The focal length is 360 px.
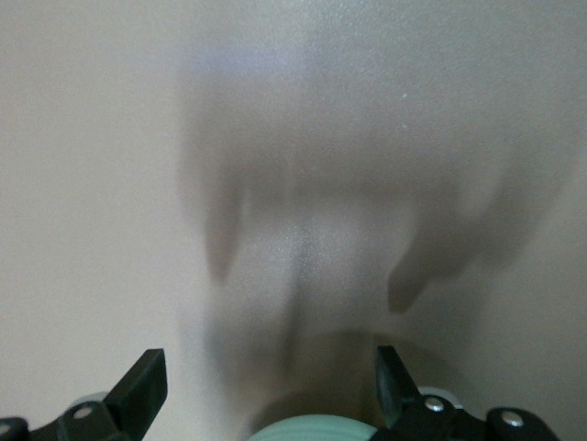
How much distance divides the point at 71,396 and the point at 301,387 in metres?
0.15

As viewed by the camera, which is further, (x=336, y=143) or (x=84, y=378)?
(x=84, y=378)

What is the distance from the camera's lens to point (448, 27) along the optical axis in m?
0.13

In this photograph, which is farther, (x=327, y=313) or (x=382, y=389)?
(x=327, y=313)

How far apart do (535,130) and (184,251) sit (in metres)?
0.16

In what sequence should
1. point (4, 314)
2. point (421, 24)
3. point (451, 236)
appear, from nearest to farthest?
point (421, 24) < point (451, 236) < point (4, 314)

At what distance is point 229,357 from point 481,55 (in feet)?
0.60

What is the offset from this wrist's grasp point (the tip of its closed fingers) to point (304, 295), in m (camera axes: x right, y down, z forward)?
(0.015, -0.024, 0.009)

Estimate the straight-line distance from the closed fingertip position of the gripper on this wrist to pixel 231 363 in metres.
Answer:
0.04

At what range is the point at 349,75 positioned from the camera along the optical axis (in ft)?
0.45

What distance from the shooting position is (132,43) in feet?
0.48

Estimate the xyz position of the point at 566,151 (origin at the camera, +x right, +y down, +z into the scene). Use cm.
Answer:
(10.3, -2.7, 13.3)

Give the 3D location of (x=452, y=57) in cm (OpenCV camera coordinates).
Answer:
(5.8, -6.0, 12.9)

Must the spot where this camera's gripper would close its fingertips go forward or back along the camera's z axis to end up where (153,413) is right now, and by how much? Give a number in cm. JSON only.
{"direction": "back", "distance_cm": 2.9}

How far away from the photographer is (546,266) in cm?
14.9

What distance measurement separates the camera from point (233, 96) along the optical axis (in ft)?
0.48

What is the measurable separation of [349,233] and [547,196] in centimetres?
8.0

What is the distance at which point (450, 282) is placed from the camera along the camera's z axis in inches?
6.21

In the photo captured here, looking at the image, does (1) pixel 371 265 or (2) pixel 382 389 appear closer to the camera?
(2) pixel 382 389

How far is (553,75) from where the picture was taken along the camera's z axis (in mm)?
126

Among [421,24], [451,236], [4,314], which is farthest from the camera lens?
[4,314]

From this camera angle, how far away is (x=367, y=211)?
0.506 feet

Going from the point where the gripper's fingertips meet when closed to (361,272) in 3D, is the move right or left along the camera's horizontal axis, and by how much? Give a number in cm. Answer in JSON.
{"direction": "right", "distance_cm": 4.1}

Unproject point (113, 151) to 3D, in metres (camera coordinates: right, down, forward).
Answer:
(-0.086, -0.033, 0.166)

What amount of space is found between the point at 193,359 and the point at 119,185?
0.338ft

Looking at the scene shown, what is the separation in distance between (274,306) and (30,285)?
144 millimetres

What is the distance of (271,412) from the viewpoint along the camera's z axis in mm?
201
